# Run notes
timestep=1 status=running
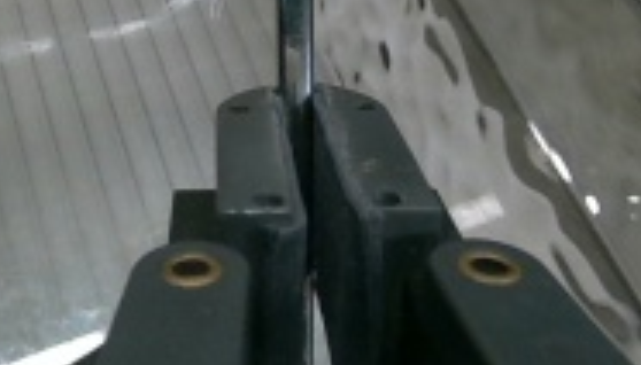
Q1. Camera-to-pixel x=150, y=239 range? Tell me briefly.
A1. The depth of pixel x=150, y=239 is 8.7in.

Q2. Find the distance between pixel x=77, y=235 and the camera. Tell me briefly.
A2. The camera sees pixel x=77, y=235 at a depth of 8.5in.

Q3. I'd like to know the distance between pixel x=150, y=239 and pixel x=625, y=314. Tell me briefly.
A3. Pixel x=150, y=239 and pixel x=625, y=314 sit about 5.0in from each other.

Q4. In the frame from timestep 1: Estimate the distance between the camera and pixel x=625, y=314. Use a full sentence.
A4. Seen from the camera, pixel x=625, y=314 lies at a depth of 6.9in.

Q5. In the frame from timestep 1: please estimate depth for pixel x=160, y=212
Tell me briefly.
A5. The camera sees pixel x=160, y=212 at a depth of 8.9in.

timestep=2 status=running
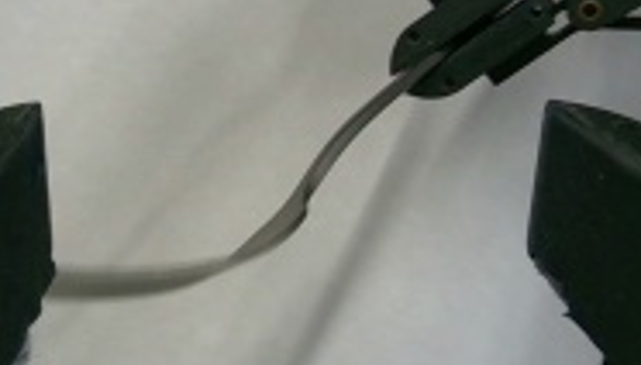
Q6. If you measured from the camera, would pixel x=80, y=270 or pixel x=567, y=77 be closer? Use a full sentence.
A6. Between pixel x=80, y=270 and pixel x=567, y=77, the one closer to the camera is pixel x=80, y=270.

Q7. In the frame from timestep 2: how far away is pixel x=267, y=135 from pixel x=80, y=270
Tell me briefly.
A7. Taking depth into account, pixel x=80, y=270 and pixel x=267, y=135 are 2.7in apart.

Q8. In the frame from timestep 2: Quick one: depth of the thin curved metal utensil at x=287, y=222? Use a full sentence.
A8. From the look of it, the thin curved metal utensil at x=287, y=222 is 8.7in from the camera.

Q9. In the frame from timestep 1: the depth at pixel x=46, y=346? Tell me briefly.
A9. Pixel x=46, y=346 appears at a camera distance of 7.9in.

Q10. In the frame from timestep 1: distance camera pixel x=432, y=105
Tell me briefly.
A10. Pixel x=432, y=105 has a depth from the camera of 8.6in.

